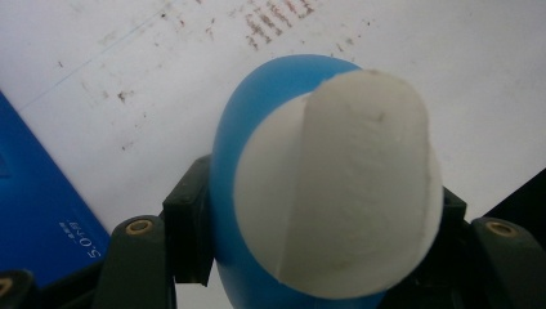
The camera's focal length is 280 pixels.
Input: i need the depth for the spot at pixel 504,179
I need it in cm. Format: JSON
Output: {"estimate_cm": 23.6}
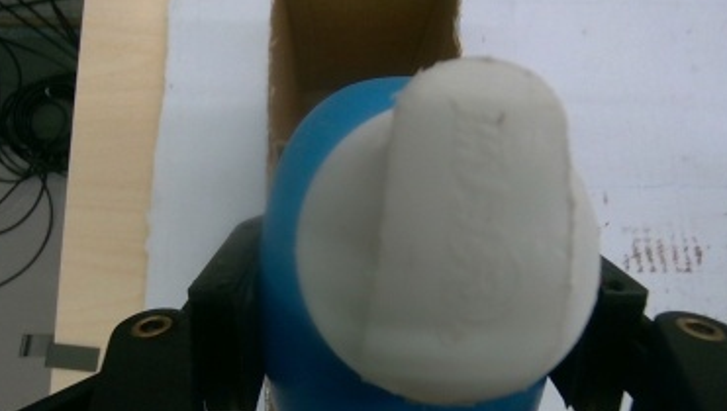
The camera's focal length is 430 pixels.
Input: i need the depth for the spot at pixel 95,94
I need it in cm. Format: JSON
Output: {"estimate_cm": 39.6}
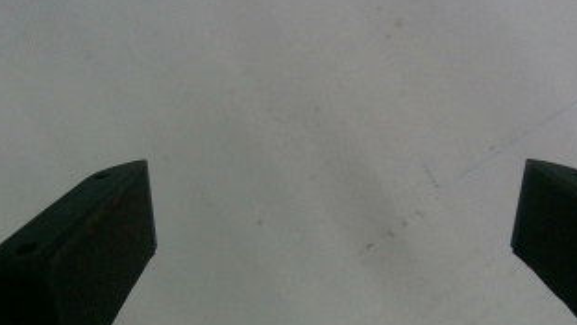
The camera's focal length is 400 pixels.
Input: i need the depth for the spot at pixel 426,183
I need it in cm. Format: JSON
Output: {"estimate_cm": 19.7}
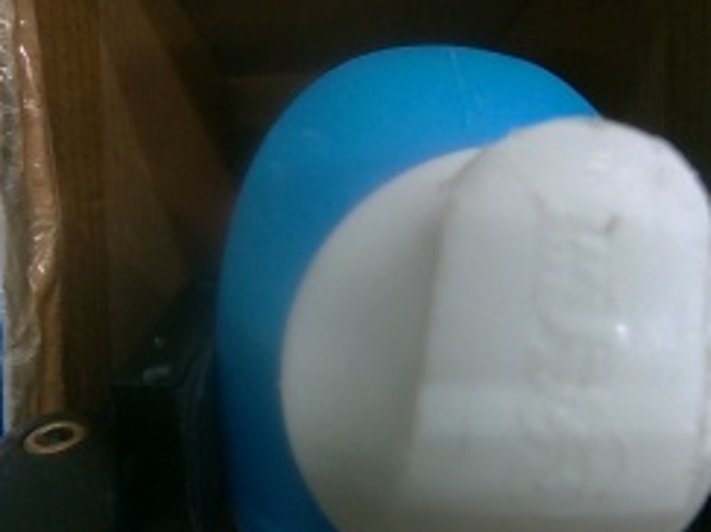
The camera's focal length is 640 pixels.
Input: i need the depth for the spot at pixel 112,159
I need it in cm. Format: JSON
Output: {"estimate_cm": 9.9}
